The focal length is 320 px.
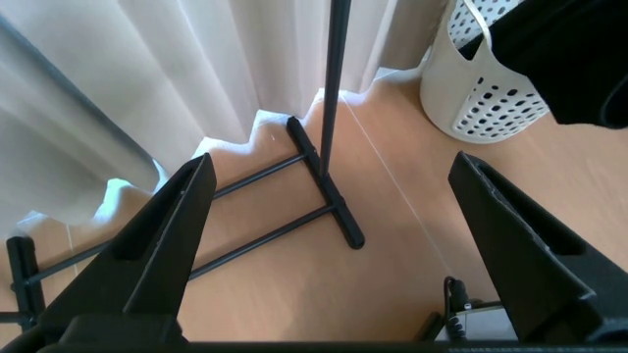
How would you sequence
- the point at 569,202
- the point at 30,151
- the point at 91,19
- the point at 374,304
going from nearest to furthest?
1. the point at 91,19
2. the point at 30,151
3. the point at 374,304
4. the point at 569,202

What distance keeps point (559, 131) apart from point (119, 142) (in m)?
1.187

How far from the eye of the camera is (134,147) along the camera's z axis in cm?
70.1

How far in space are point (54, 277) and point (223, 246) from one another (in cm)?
42.3

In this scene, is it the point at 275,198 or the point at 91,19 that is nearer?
the point at 91,19

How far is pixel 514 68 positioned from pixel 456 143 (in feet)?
1.175

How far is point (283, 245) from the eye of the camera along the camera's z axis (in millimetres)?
830

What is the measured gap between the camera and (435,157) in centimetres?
92.9

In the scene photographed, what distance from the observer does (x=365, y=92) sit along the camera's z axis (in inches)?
40.08

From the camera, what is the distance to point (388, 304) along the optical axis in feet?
2.547

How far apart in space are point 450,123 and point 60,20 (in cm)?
86.0

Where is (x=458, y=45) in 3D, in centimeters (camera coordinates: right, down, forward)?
(34.3, -30.4, 74.2)

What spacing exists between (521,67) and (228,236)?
2.460 feet

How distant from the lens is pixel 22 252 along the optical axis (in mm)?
799

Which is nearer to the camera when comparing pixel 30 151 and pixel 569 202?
pixel 30 151

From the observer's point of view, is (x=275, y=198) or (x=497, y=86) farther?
(x=275, y=198)

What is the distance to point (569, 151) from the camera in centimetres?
94.0

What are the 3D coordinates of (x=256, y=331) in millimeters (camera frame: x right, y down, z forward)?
(-127, 366, 752)

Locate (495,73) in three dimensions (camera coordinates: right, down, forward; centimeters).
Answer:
(37.1, -20.8, 64.3)

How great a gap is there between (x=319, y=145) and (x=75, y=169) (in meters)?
0.608

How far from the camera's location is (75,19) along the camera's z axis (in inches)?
17.42

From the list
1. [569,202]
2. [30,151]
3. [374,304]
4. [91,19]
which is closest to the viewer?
[91,19]

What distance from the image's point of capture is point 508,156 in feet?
3.059
